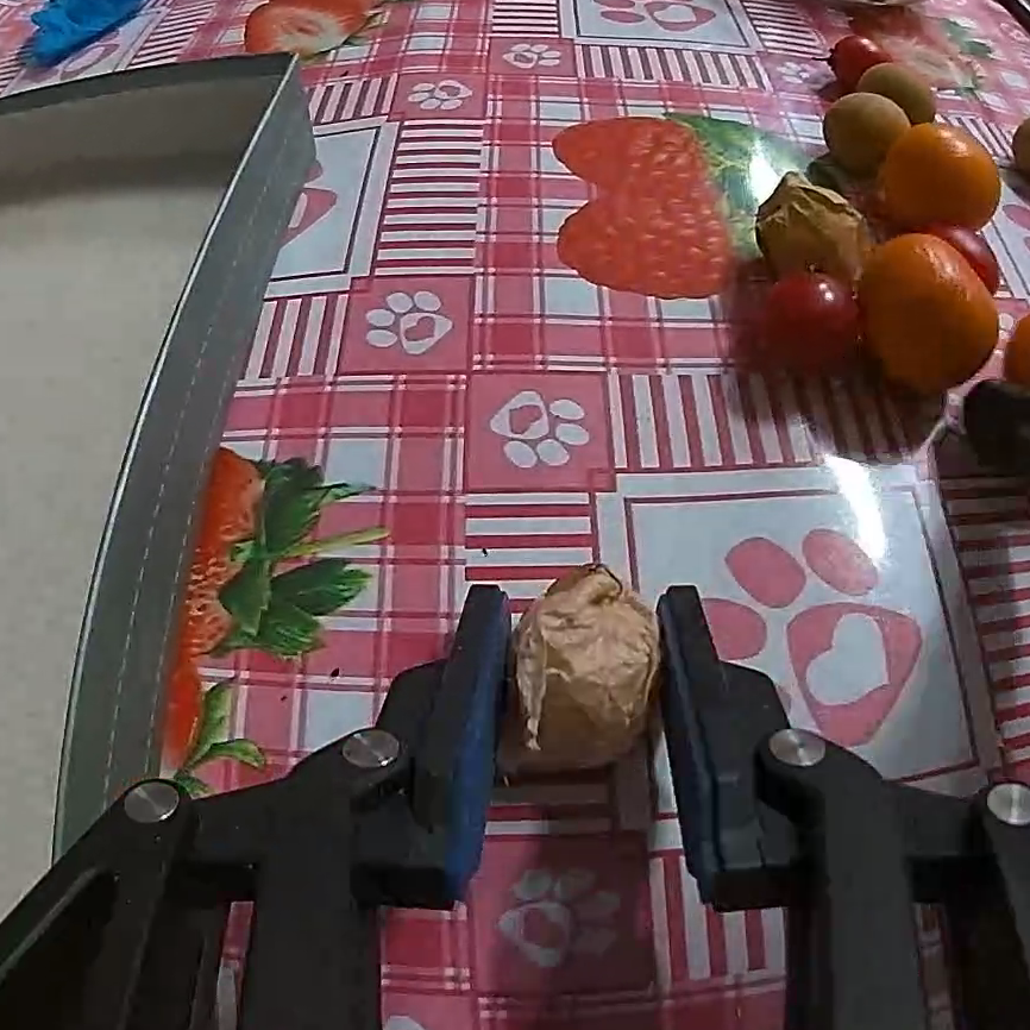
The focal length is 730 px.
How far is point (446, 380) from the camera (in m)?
0.152
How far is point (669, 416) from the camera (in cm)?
15.1
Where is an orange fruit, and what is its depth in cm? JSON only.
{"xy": [930, 321], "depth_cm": 14.0}
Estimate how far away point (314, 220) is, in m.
0.177
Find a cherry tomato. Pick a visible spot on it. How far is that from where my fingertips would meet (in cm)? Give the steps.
Where the fingertips would meet: pixel (577, 617), depth ≈ 13.1 cm
Cherry tomato: pixel (811, 316), depth ≈ 14.7 cm
Forward = object depth - fingertip depth = 14.7 - 13.1 = 1.6 cm
Right of the fingertips ≈ 4.9 cm
Down from the fingertips ≈ -5.8 cm
Straight-line distance = sqrt(forward^2 + right^2 + down^2) = sqrt(1.6^2 + 4.9^2 + (-5.8)^2) = 7.8 cm
